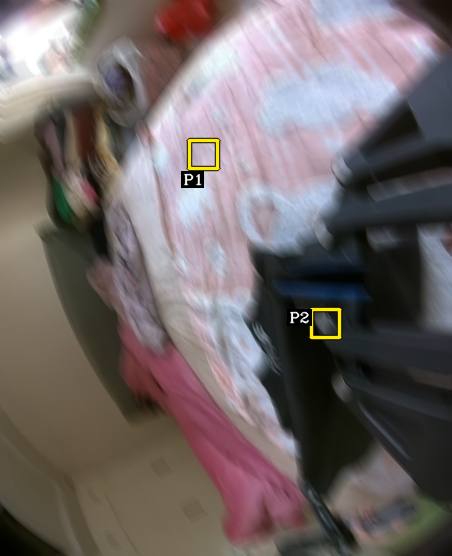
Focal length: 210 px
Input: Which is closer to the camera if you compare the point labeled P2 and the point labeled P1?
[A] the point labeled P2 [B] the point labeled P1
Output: A
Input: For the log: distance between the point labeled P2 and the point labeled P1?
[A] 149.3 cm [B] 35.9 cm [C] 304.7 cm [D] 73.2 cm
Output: B
